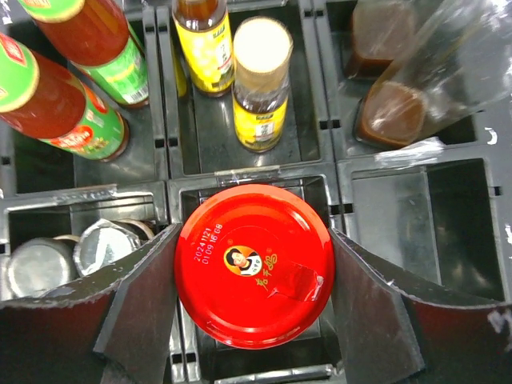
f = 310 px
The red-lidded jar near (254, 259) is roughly six centimetres across.
